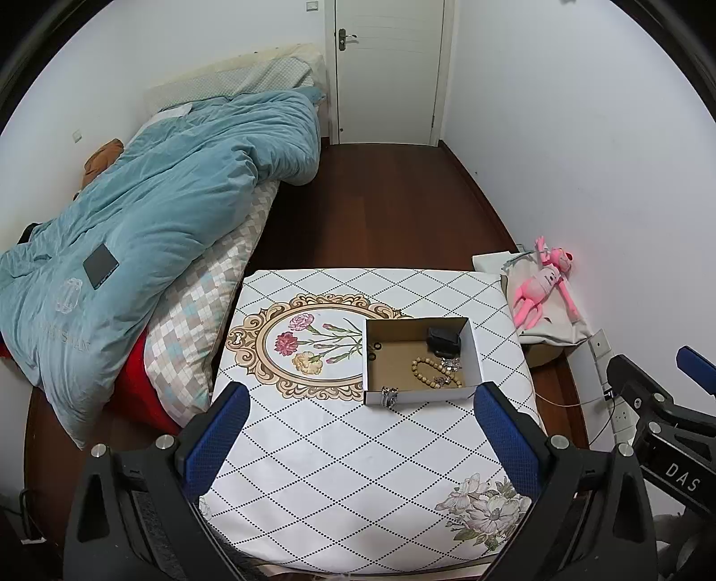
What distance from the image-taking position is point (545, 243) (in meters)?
0.94

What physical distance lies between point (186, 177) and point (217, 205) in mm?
153

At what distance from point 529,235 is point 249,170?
1.15 meters

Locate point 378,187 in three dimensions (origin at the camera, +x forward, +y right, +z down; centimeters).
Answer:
(159.2, 11.2, -71.7)

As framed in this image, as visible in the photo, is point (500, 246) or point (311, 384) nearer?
point (311, 384)

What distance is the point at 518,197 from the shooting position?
1092mm

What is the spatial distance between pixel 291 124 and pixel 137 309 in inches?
42.94

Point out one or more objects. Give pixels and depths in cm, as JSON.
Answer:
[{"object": "jewelry", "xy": [436, 371], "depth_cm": 44.8}, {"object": "patterned table", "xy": [358, 447], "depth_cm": 37.7}, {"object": "cardboard box", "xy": [421, 396], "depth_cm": 38.3}]

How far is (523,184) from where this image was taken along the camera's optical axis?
3.367 ft

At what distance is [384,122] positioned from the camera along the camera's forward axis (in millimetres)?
1902

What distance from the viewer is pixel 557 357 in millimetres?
871

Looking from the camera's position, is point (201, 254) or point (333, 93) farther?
point (333, 93)

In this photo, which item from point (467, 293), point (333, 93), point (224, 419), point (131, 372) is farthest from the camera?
point (333, 93)

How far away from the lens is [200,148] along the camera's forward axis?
0.85m

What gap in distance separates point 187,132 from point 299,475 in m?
1.31

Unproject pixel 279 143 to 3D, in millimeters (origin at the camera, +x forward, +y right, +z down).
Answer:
(766, -266, -529)

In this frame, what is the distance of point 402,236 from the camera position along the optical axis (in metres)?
1.32

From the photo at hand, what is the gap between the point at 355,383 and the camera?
0.44 m
